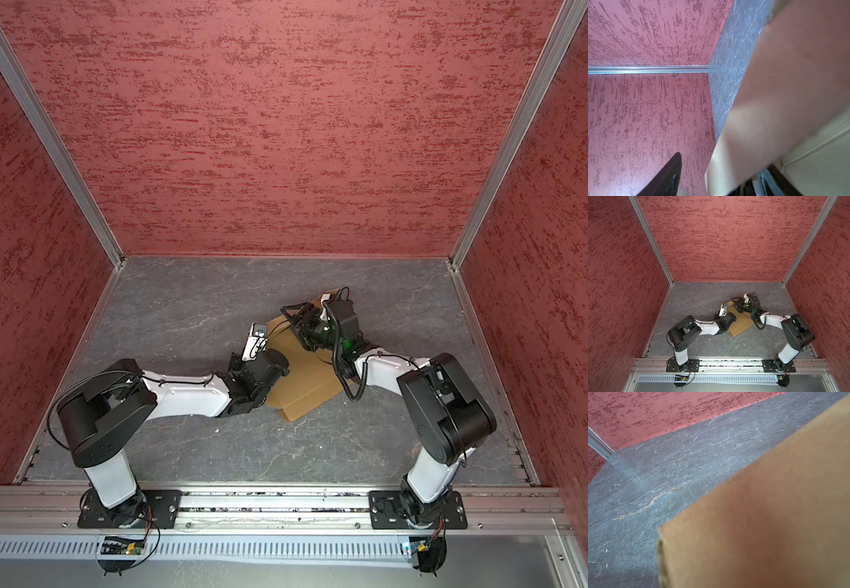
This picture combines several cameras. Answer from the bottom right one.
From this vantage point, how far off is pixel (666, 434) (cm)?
Approx. 43.5 cm.
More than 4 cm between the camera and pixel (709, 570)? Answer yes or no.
Yes.
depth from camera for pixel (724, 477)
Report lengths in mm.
Approx. 245 mm.
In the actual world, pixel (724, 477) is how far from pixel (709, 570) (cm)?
Approx. 18.3 cm.
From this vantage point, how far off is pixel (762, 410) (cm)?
Approx. 33.9 cm.
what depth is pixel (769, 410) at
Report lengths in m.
Approx. 0.329 m.
